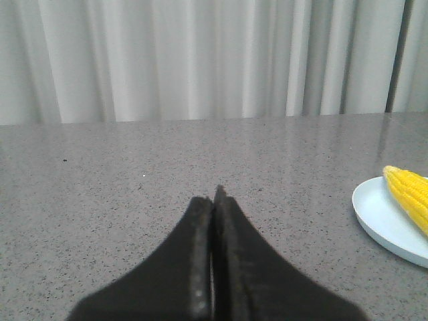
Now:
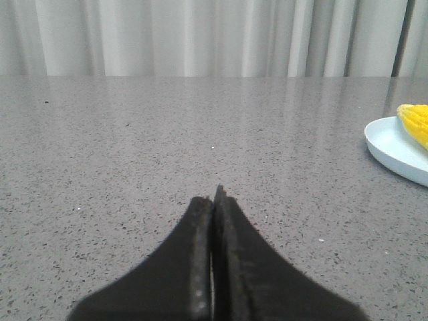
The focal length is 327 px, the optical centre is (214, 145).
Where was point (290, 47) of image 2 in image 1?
[287, 89]
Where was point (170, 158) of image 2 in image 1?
hidden
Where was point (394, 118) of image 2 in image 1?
[381, 178]
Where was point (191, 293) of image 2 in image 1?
on the gripper
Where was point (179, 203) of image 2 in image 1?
hidden
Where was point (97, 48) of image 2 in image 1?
[108, 96]
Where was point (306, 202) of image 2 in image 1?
hidden
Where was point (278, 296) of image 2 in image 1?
on the gripper
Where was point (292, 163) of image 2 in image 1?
[287, 232]
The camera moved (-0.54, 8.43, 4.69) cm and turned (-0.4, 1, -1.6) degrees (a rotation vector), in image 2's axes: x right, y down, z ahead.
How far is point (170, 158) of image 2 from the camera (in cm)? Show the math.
Match in image 1: hidden, so can't triangulate
Depth ≈ 35.6 cm
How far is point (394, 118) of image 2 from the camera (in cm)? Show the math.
Match in image 1: (381, 178)
Lens distortion: small
Without the rotation = (381, 178) rotated by (0.4, -1, 1.6) degrees = (373, 180)
Parallax in y = 180 - 118 = 62 px
Pixels from centre = 180 - 145 = 35 px
Depth = (focal length * move down - pixels from centre * move ahead) / parallax = (327 * 8.43 - 35 * 4.69) / 62 = (2756.61 - 164.15) / 62 = 2592.46 / 62 = 41.8 cm
